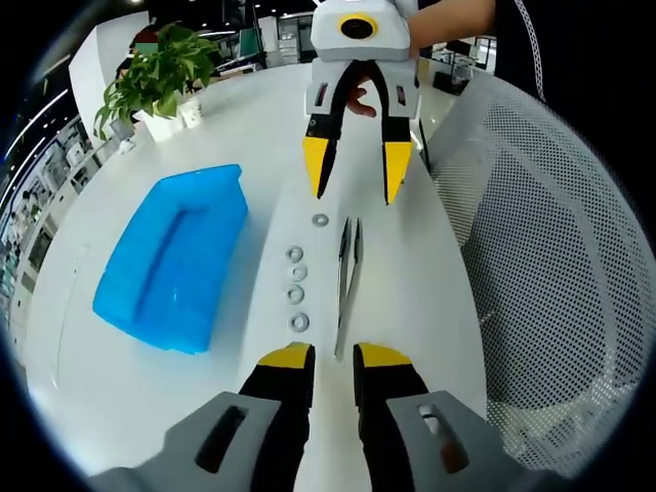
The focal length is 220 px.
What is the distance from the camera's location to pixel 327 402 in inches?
4.45

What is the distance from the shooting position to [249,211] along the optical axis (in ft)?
0.70

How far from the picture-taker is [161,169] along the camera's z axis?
0.30 meters

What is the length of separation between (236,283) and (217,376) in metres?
0.08

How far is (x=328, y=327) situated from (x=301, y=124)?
345 mm

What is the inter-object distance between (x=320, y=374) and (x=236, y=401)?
0.260 feet

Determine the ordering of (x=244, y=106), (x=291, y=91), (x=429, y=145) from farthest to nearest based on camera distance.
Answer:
(x=291, y=91) > (x=244, y=106) > (x=429, y=145)

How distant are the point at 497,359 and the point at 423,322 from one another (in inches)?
3.47

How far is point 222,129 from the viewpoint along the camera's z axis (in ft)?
1.22

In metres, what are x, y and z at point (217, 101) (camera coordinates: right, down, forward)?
(-0.418, -0.530, 0.578)

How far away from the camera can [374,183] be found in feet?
0.76

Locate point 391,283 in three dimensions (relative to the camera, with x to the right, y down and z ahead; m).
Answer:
(0.046, 0.028, 0.162)

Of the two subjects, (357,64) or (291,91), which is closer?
(357,64)

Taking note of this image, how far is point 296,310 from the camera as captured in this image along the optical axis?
15.2cm

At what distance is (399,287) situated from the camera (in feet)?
0.52

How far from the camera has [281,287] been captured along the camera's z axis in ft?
0.54

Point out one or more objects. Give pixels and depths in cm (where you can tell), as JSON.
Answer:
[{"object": "white mesh chair", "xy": [533, 257]}, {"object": "washers", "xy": [295, 296], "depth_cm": 15.8}, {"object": "tweezers", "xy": [341, 308], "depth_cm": 15.2}]

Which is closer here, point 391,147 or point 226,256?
point 391,147
